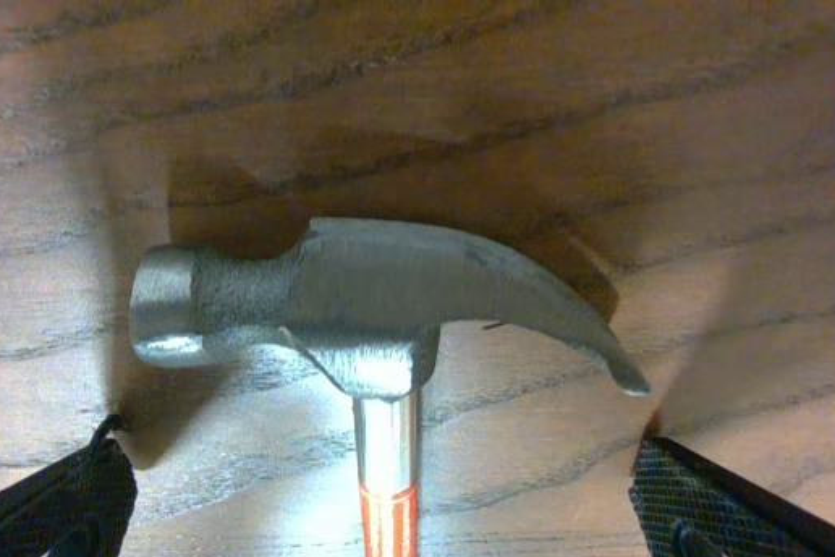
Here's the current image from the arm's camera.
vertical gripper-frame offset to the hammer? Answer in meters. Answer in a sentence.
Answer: You need 0.043 m up.
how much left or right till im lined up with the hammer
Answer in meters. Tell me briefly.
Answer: Probably 0.003 m left.
